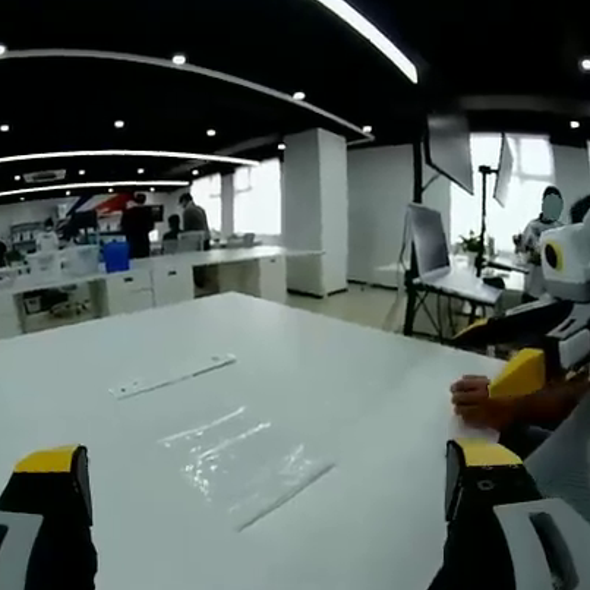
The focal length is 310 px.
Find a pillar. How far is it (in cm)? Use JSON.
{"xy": [315, 207], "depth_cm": 454.4}
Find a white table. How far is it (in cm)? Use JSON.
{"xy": [5, 406], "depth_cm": 46.4}
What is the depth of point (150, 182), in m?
5.89
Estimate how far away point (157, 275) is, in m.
2.62
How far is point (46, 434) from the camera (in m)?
0.41
